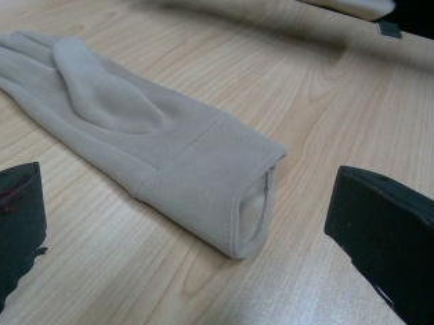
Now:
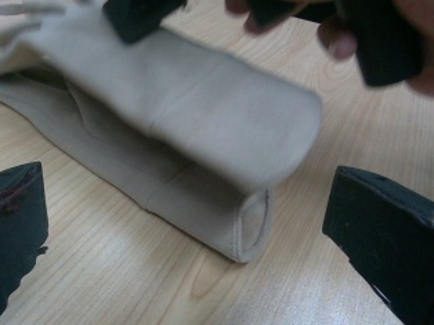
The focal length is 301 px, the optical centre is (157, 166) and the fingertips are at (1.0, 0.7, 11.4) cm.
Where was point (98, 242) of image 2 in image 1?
[83, 233]
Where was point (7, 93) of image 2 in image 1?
out of view
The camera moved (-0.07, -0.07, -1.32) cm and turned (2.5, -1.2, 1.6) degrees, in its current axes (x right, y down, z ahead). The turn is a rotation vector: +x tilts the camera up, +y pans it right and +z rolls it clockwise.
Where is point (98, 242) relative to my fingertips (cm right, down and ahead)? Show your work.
Same point in image 1: (83, 233)
Lens distortion: small
Without the rotation = (83, 233) rotated by (-2.5, 1.2, -1.6) degrees = (91, 249)
Shift in x = 91 - 98 = -7 px, too small to triangulate
Depth: about 15.2 cm
Right of the camera = (x - centre x) * depth / focal length = (98 - 157) * 15.2 / 301 = -3.0 cm
Down from the camera = (y - centre y) * depth / focal length = (242 - 166) * 15.2 / 301 = 3.8 cm
Offset = (right, down, depth) - fingertips = (-3.0, 3.8, 15.2) - (1.0, 0.7, 11.4) = (-4.0, 3.1, 3.8) cm
Between the fingers? no
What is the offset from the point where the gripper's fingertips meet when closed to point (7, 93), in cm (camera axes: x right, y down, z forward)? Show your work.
Same point in image 1: out of view, so can't triangulate
Depth: about 23.5 cm
Right of the camera = (x - centre x) * depth / focal length = (7 - 157) * 23.5 / 301 = -11.7 cm
Down from the camera = (y - centre y) * depth / focal length = (93 - 166) * 23.5 / 301 = -5.7 cm
Offset = (right, down, depth) - fingertips = (-11.7, -5.7, 23.5) - (1.0, 0.7, 11.4) = (-12.7, -6.4, 12.1) cm
Between the fingers? no
